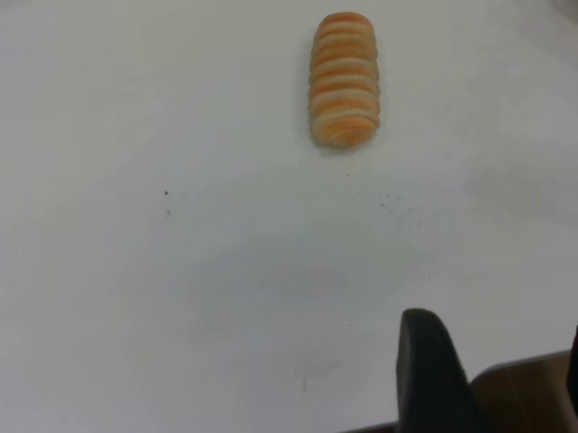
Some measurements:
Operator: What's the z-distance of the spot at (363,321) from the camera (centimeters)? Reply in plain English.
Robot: The distance from the camera to the spot at (363,321) is 43.8 centimeters.
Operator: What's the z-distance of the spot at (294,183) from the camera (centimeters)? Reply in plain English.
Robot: The distance from the camera to the spot at (294,183) is 50.0 centimeters.
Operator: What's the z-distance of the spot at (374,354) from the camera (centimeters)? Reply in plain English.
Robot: The distance from the camera to the spot at (374,354) is 42.6 centimeters.
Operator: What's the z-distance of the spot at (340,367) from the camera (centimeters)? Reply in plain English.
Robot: The distance from the camera to the spot at (340,367) is 42.3 centimeters.
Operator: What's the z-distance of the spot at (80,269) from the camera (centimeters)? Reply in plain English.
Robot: The distance from the camera to the spot at (80,269) is 47.7 centimeters.
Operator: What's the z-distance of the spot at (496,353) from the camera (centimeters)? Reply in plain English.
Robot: The distance from the camera to the spot at (496,353) is 41.9 centimeters.
